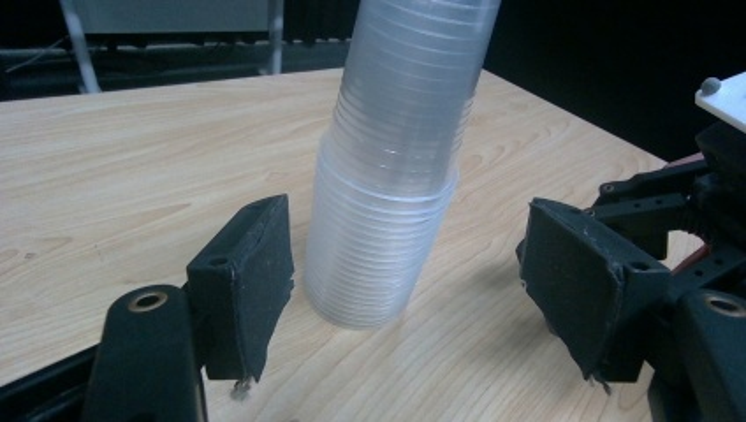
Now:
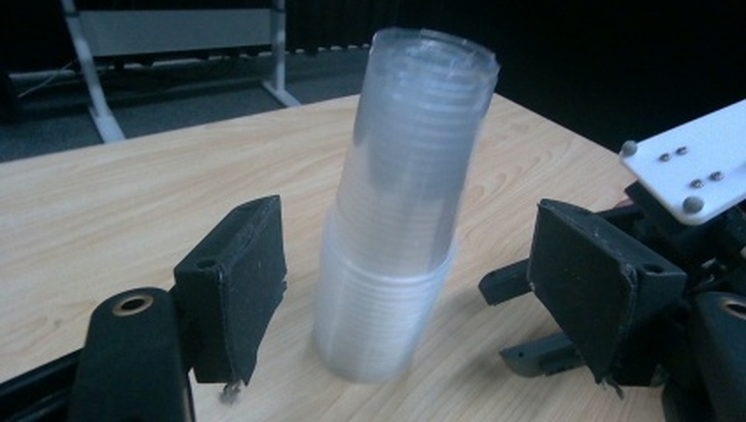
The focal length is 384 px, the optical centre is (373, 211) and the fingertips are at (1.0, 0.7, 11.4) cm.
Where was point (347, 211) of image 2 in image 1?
[343, 134]
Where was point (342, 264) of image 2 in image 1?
[336, 184]
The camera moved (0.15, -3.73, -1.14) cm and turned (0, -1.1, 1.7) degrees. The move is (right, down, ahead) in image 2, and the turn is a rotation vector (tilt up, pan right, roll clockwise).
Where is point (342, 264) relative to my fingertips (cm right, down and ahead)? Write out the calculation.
Same point in image 1: (336, 184)
Lens distortion: small
With the camera's turn undone = (336, 184) rotated by (0, 1.1, -1.7) degrees = (343, 185)
Parallax in y = 185 − 264 = -79 px
Pixels from centre = 185 − 211 = -26 px
Depth = (focal length × move down − pixels from centre × move ahead) ÷ parallax = (384 × (-3.73) − (-26) × (-1.14)) ÷ (-79) = (-1432.32 − 29.64) ÷ (-79) = -1461.96 ÷ (-79) = 18.5 cm
Right of the camera = (x − centre x) × depth ÷ focal length = (342 − 373) × 18.5 ÷ 384 = -1.5 cm
Down from the camera = (y − centre y) × depth ÷ focal length = (264 − 211) × 18.5 ÷ 384 = 2.6 cm
Offset = (right, down, depth) − fingertips = (-1.5, 2.6, 18.5) − (1.0, 0.7, 11.4) = (-2.5, 1.9, 7.1) cm
Between the fingers? no
